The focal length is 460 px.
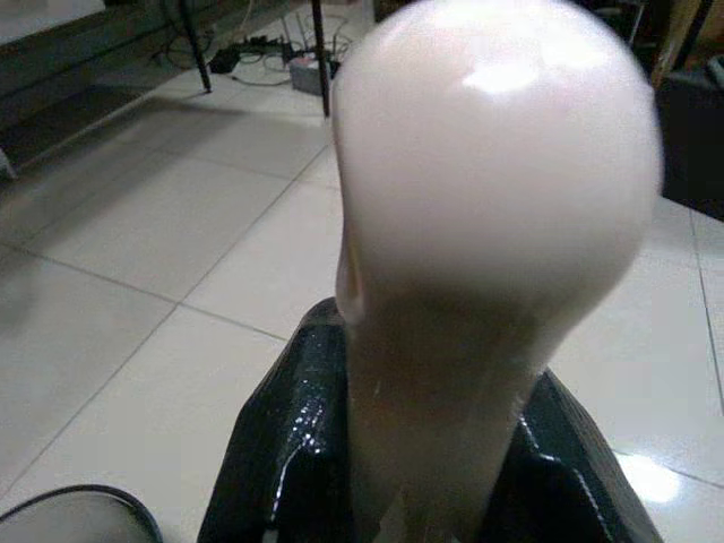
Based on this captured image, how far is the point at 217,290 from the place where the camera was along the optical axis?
967 millimetres

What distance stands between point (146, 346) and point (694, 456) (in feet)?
3.206

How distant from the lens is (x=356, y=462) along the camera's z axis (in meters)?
0.061

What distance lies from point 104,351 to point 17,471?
0.759ft

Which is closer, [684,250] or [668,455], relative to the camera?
[668,455]

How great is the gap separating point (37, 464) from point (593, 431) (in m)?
0.951

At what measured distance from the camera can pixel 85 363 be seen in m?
0.865

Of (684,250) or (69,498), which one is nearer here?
(69,498)

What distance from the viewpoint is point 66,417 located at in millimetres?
801

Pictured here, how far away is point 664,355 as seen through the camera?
82.3cm

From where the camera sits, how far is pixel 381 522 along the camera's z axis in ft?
0.203

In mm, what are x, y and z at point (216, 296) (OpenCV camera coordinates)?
(-311, 50, 954)

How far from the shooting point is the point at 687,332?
85.2 centimetres

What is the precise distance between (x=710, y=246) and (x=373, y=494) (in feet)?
3.939

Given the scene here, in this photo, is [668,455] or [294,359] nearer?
[294,359]

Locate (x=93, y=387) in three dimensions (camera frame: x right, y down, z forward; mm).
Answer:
(-502, 211, 834)

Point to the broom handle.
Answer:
[487, 226]

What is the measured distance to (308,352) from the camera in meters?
0.063
